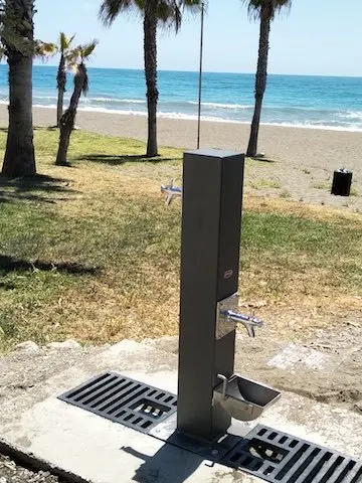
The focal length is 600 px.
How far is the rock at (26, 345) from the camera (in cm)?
509.4
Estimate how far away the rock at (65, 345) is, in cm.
513.7
